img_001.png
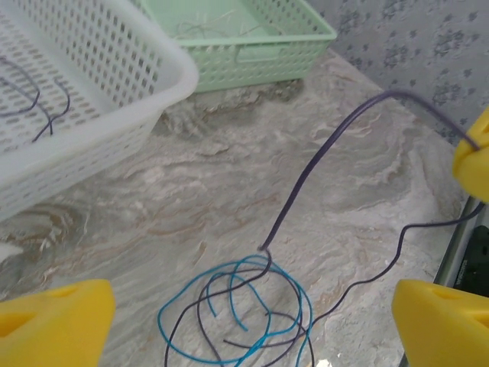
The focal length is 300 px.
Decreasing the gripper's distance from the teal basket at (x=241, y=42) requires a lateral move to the left.
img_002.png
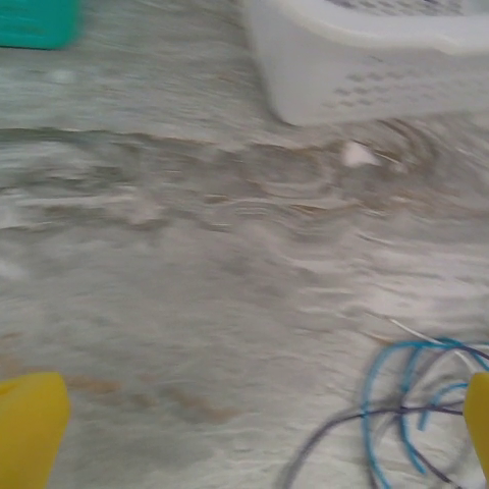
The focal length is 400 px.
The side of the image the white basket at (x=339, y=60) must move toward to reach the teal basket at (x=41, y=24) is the left.
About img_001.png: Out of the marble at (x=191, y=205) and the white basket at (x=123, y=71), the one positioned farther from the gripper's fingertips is the white basket.
